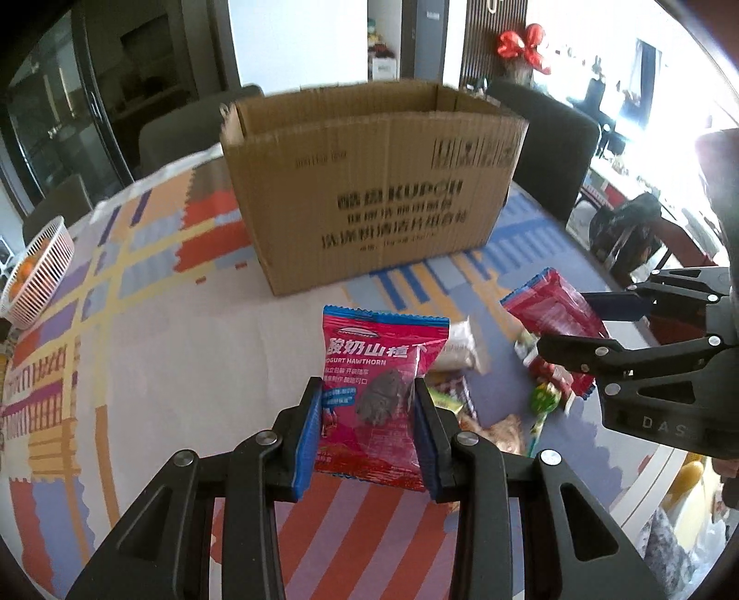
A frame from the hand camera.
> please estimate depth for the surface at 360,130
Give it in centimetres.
14.8cm
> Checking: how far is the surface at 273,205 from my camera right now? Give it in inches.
6.8in
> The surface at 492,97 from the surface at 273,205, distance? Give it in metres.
0.817m
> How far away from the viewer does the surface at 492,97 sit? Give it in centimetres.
58.7cm
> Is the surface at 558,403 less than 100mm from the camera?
Nope
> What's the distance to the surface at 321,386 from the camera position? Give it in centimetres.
10.8cm
